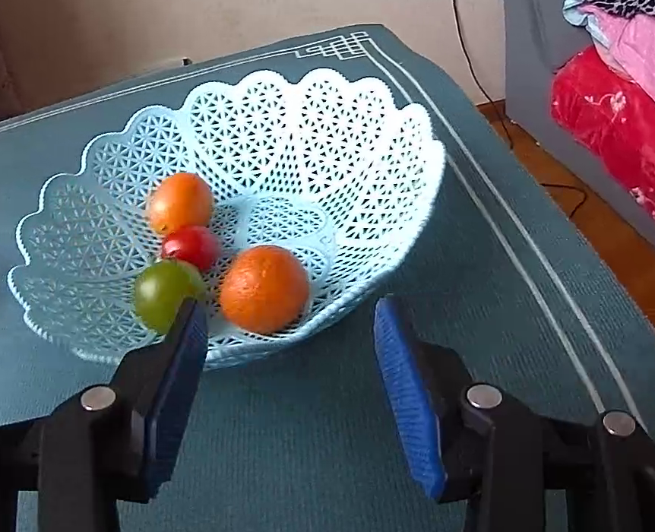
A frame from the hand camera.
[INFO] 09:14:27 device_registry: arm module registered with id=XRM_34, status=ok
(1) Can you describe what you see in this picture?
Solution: A pale lattice basket holding two orange fruits, a small red one and a green one sits on a dark green-blue cloth, with my open gripper in front of it.
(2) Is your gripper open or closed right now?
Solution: It's open.
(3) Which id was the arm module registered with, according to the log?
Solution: XRM_34
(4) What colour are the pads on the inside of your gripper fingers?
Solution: Blue
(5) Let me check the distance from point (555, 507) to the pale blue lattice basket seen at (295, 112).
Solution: The segment joining point (555, 507) and the pale blue lattice basket seen at (295, 112) has a length of 259 mm.
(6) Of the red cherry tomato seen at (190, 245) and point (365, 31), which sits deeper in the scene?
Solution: Of the pair the red cherry tomato seen at (190, 245) and point (365, 31), the one farther out is point (365, 31).
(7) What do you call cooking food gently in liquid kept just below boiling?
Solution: Simmering
